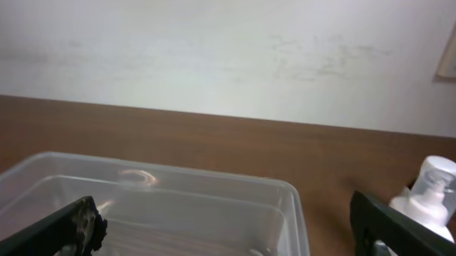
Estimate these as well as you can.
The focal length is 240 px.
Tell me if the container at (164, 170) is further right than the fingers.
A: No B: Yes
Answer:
A
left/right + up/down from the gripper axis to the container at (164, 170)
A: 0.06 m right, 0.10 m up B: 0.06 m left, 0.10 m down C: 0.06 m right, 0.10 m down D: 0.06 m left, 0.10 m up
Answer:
B
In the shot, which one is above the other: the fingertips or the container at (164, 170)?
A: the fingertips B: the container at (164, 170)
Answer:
B
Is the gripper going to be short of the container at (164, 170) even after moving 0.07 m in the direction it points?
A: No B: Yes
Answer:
B
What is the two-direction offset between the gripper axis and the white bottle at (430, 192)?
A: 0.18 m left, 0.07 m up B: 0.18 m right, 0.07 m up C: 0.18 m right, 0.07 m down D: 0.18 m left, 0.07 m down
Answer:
C
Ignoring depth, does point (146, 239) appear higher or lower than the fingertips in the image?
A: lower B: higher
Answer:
A
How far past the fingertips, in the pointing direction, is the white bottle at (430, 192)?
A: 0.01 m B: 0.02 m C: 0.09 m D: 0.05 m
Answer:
C
